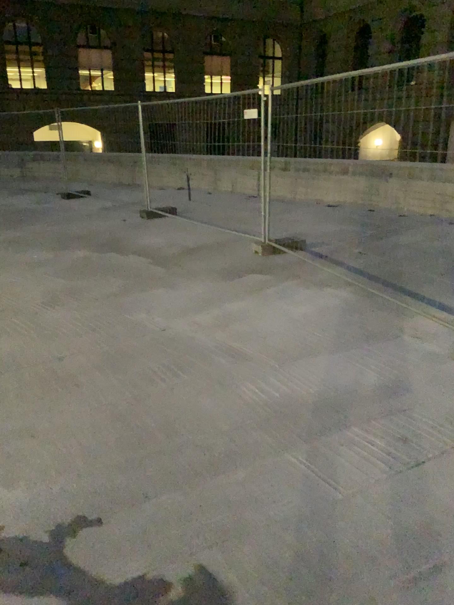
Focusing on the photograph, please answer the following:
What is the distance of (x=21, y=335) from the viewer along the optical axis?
3908mm

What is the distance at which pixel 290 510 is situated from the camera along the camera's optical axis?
2072 millimetres

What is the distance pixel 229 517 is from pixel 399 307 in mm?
2966

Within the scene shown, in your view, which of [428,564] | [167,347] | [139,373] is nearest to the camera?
[428,564]

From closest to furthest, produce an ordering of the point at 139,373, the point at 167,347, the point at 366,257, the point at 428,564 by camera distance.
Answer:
the point at 428,564 → the point at 139,373 → the point at 167,347 → the point at 366,257

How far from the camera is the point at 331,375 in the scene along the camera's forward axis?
127 inches

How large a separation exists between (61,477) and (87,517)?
31 cm

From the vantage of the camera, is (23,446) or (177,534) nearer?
(177,534)

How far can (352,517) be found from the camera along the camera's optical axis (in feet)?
6.67

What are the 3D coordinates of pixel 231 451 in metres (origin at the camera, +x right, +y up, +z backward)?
(0.03, -0.76, -2.47)

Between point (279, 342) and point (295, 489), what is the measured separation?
64.5 inches

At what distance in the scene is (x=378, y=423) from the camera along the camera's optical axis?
269cm

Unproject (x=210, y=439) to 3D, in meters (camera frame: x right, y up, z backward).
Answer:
(-0.08, -0.73, -2.57)

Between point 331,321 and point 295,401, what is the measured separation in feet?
4.48

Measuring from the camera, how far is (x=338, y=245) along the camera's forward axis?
489cm

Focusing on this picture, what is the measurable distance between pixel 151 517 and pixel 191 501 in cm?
18

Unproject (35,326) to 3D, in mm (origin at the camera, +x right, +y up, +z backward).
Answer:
(-1554, -247, -4098)

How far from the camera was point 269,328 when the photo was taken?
4023 mm

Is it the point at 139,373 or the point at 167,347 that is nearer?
the point at 139,373

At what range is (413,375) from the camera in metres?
3.22

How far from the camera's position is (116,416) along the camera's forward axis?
2789 millimetres

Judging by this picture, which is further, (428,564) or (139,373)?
(139,373)

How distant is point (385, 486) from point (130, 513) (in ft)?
3.63
